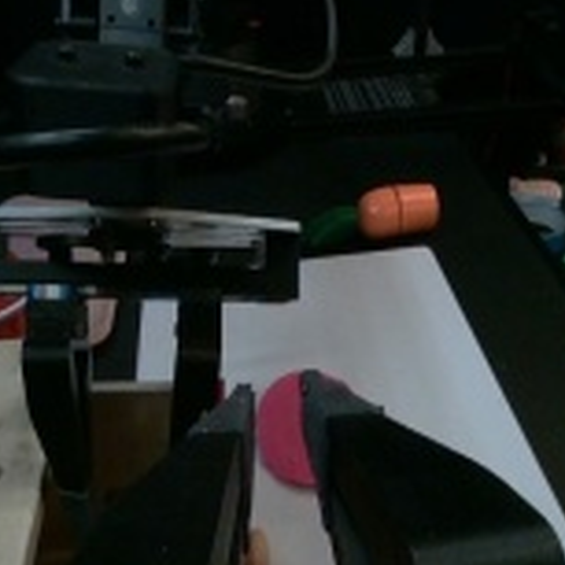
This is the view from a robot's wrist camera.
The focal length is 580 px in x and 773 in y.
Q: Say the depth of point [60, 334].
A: 7.9 in
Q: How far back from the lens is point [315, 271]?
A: 21.6 in
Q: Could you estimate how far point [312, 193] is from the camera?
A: 25.7 in
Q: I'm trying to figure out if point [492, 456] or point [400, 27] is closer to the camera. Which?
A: point [492, 456]
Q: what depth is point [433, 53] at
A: 33.2 in
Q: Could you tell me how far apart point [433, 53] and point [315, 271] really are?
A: 16.6 in
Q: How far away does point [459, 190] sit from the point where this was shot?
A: 25.8 in
